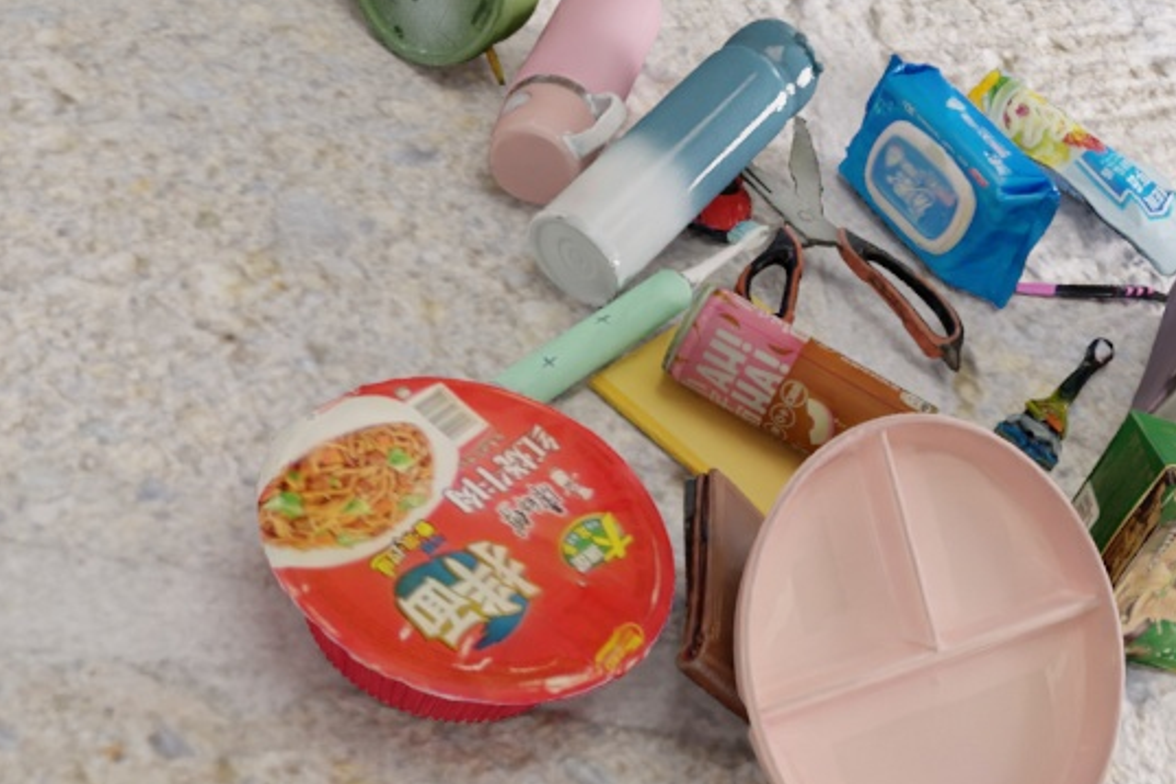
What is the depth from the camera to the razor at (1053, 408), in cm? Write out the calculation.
Opposite edges: (1107, 339), (1021, 452)
Physical size parallel to the image plane ≈ 8.7 cm
Size in pixels = √((1107 - 1021)² + (452 - 339)²) = 142 px
Focal length ≈ 2010 px
Depth = focal length × physical size / size in pixels = 2010 × 8.7 / 142 = 123.1 cm
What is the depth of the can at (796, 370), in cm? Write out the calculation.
Opposite edges: (708, 291), (921, 413)
Physical size parallel to the image plane ≈ 13.3 cm
Size in pixels = √((921 - 708)² + (413 - 291)²) = 245 px
Depth = focal length × physical size / size in pixels = 2010 × 13.3 / 245 = 109.1 cm
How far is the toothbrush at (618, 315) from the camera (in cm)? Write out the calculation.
Opposite edges: (517, 392), (768, 229)
Physical size parallel to the image plane ≈ 16.4 cm
Size in pixels = √((768 - 517)² + (392 - 229)²) = 299 px
Depth = focal length × physical size / size in pixels = 2010 × 16.4 / 299 = 110.2 cm
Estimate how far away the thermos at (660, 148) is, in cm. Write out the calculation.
Opposite edges: (549, 281), (804, 36)
Physical size parallel to the image plane ≈ 20.5 cm
Size in pixels = √((804 - 549)² + (281 - 36)²) = 354 px
Depth = focal length × physical size / size in pixels = 2010 × 20.5 / 354 = 116.4 cm
